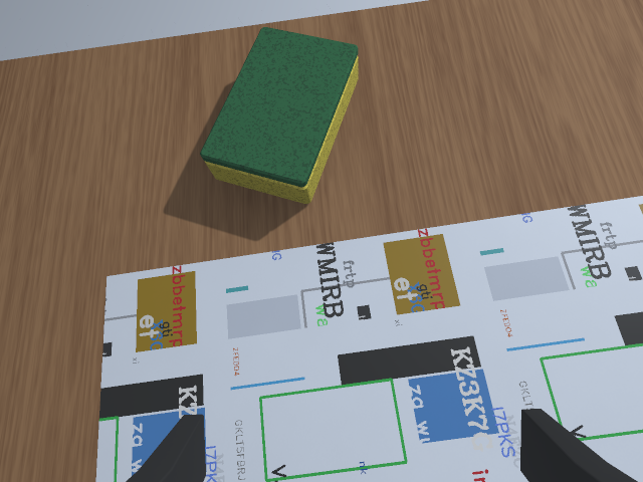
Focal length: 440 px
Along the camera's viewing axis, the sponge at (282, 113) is 9.2 inches out.
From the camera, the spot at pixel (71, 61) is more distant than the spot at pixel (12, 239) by 1.8 inches.
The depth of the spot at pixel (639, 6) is 10.7 inches.
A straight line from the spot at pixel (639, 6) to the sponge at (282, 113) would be 9.3 inches long.
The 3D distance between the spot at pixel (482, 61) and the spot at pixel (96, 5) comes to 58.9 inches.
